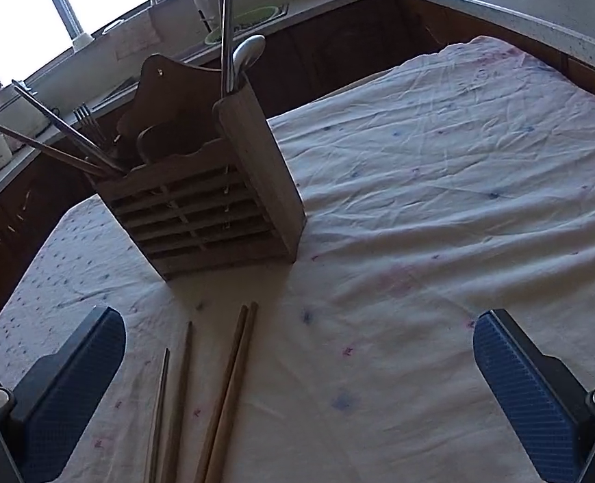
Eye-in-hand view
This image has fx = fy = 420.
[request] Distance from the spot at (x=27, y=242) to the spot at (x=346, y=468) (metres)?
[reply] ~1.456 metres.
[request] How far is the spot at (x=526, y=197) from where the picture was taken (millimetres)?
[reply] ~277 millimetres.
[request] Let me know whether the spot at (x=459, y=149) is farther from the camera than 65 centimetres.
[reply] No.
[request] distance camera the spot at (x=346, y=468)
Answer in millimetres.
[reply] ~192 millimetres.
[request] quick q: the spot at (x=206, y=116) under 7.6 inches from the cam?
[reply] No.
